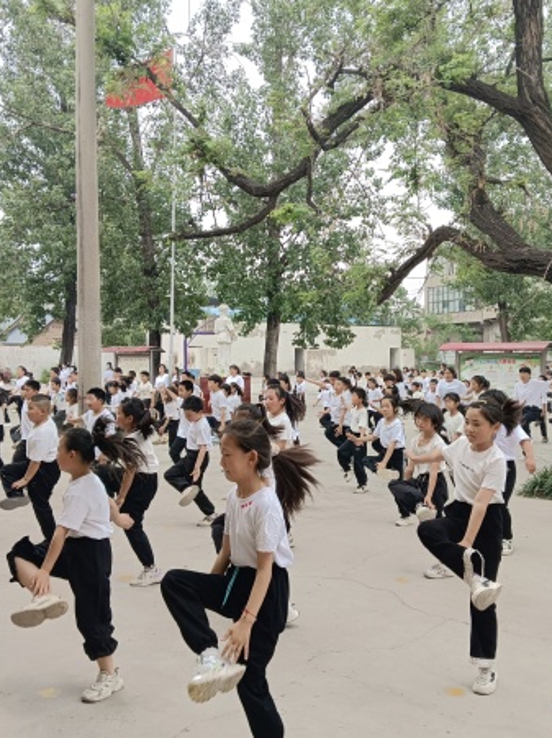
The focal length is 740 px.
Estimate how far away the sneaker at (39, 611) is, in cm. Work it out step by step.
Opposite edges: (11, 622), (66, 601)
Physical size parallel to the image plane ≈ 25.1 cm
Apparent size = √((66 - 11)² + (622 - 601)²) = 59 px
Distance = focal length · physical size / apparent size = 740 · 25.1 / 59 = 314.8 cm
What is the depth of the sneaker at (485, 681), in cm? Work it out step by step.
Opposite edges: (484, 666), (484, 695)
Physical size parallel to the image plane ≈ 14.2 cm
Apparent size = 695 - 666 = 29 px
Distance = focal length · physical size / apparent size = 740 · 14.2 / 29 = 362.3 cm
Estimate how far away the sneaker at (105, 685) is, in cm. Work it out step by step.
Opposite edges: (81, 699), (120, 674)
Physical size parallel to the image plane ≈ 20.8 cm
Apparent size = √((120 - 81)² + (699 - 674)²) = 46 px
Distance = focal length · physical size / apparent size = 740 · 20.8 / 46 = 334.6 cm
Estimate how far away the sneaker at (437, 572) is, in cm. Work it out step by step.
Opposite edges: (423, 575), (455, 575)
Physical size parallel to the image plane ≈ 21.9 cm
Apparent size = 455 - 423 = 32 px
Distance = focal length · physical size / apparent size = 740 · 21.9 / 32 = 506.4 cm
